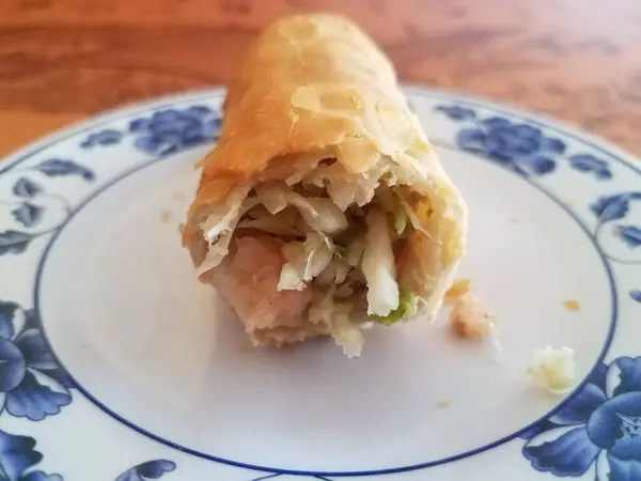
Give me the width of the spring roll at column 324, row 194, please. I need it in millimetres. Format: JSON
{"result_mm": 48}
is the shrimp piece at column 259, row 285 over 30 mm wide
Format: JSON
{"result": false}
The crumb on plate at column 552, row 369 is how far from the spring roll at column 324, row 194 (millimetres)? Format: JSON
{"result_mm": 53}
